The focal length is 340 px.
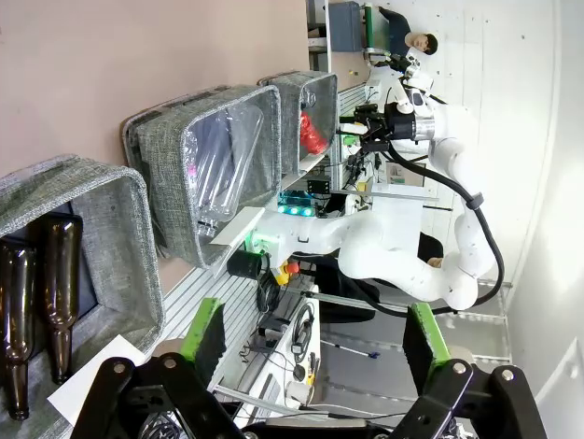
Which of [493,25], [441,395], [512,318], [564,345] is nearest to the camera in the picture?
[441,395]

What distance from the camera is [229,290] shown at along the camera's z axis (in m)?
0.99

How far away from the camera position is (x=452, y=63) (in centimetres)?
265.9

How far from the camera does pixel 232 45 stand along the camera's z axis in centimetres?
59.7

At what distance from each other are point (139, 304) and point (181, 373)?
1.142 ft

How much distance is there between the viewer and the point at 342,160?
2.02 metres

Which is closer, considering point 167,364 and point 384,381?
point 167,364

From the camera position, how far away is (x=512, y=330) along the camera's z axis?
10.092 feet

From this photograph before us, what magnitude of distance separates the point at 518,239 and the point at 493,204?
21.46 inches

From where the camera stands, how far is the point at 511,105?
8.511 ft

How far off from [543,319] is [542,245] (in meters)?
0.75

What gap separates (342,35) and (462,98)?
181.2 cm

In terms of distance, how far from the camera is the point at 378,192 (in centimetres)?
202.9

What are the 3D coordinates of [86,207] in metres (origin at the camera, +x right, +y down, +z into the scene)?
(-0.237, -0.014, 0.341)

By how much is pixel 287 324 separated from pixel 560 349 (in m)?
2.31

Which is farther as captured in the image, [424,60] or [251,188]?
[424,60]

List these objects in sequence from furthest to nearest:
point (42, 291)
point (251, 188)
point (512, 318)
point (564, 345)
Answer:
point (512, 318), point (564, 345), point (251, 188), point (42, 291)

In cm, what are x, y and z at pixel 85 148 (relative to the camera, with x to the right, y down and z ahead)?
(-24.8, -8.7, 34.8)

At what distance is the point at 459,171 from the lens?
69.9 centimetres

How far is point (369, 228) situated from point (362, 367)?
96.63 inches

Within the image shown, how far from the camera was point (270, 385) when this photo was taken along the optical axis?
108.2 cm

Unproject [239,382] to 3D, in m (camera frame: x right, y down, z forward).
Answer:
(-0.186, 0.570, 1.084)

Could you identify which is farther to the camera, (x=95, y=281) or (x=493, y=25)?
(x=493, y=25)
